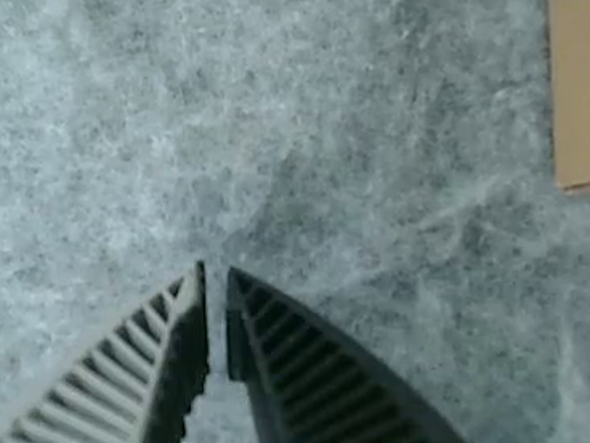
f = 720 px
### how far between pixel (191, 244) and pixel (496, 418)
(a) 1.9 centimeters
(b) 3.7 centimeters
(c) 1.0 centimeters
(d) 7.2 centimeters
(d)

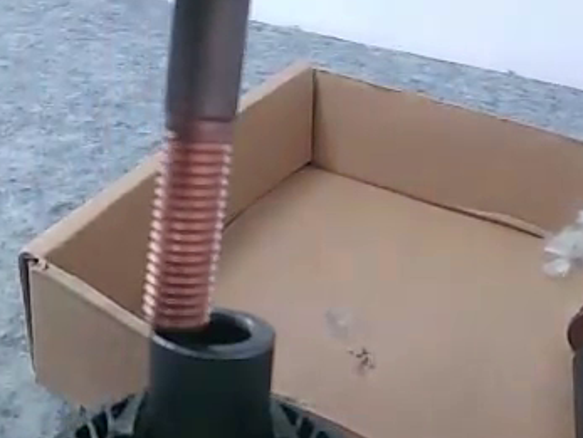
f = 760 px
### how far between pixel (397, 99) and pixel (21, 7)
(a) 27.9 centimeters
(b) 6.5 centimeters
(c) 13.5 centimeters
(a)

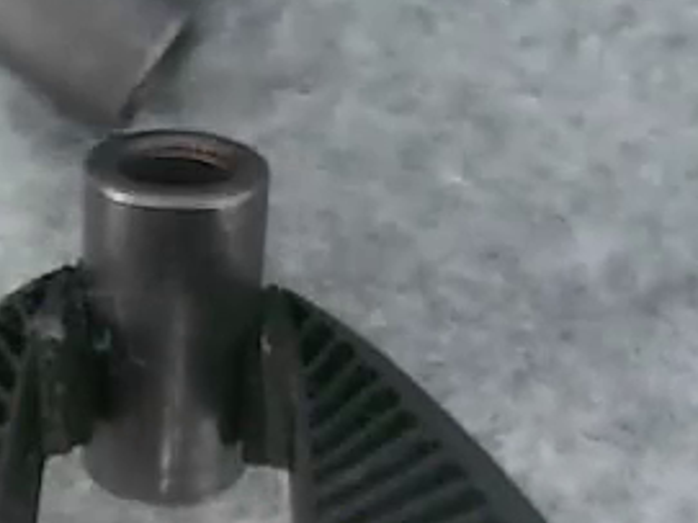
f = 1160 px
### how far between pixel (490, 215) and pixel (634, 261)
1.7 centimeters

